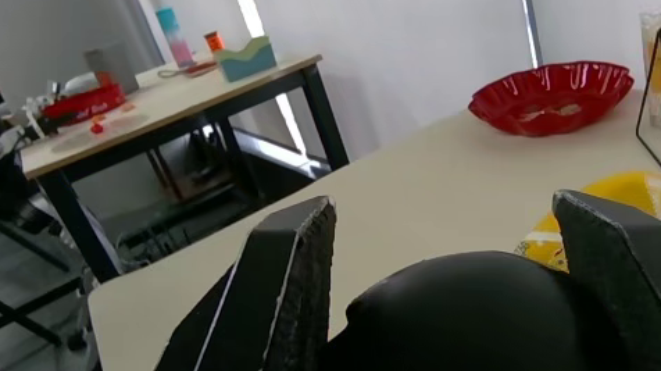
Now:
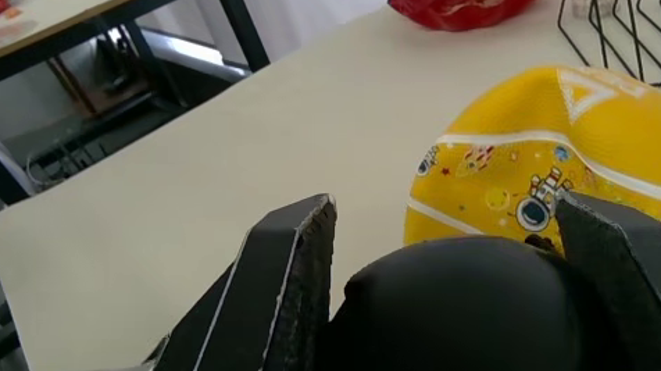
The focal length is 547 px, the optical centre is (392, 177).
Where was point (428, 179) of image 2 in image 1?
hidden
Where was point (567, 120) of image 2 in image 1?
hidden
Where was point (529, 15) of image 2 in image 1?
[607, 124]
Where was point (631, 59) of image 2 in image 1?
out of view
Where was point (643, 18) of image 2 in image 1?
out of view
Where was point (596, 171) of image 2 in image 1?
out of view
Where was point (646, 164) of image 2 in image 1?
out of view
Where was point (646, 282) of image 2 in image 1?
on the gripper
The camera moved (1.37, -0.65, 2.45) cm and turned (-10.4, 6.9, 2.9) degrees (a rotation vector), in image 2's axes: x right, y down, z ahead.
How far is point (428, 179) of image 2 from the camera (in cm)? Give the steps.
Same point in image 1: hidden, so can't triangulate
Depth: about 28.9 cm
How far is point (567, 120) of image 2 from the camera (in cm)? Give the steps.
Same point in image 1: hidden, so can't triangulate
Depth: about 25.7 cm
